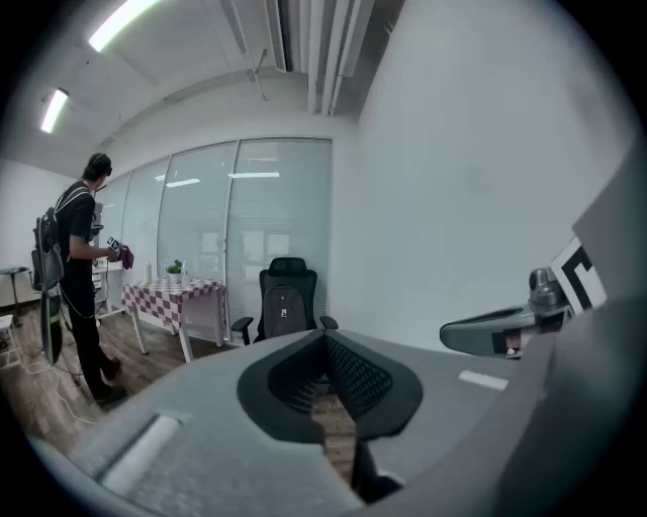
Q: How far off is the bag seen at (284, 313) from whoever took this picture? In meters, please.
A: about 1.164 m
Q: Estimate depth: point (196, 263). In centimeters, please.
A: about 146.5 cm
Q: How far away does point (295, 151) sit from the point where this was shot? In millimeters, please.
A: about 1496 mm
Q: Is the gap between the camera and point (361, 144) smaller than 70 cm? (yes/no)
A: no
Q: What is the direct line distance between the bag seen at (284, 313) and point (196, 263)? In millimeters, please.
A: about 1256 mm
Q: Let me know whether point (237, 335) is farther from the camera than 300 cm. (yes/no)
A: no
